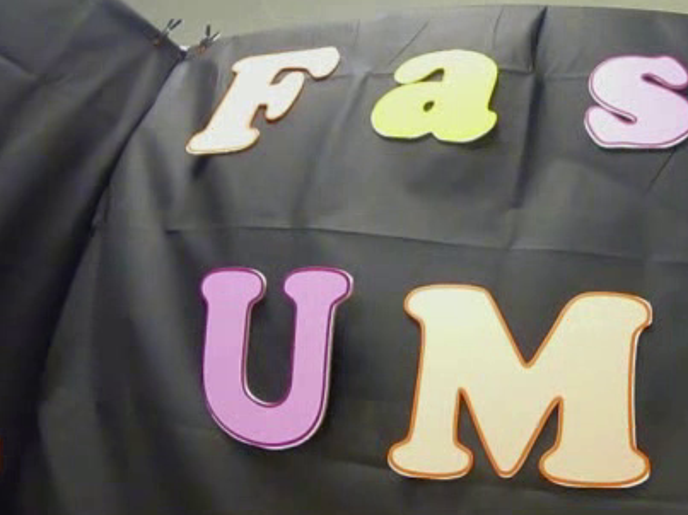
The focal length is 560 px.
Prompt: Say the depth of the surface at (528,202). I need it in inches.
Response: 33.2 inches.

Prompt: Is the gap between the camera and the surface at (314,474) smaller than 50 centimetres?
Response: No.

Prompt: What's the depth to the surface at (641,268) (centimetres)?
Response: 72.7 centimetres or so.

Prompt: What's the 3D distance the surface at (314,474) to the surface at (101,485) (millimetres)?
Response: About 522 millimetres apart.

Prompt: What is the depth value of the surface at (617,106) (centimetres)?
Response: It's about 85.0 centimetres away.

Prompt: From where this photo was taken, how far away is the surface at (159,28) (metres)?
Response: The depth is 1.388 metres.

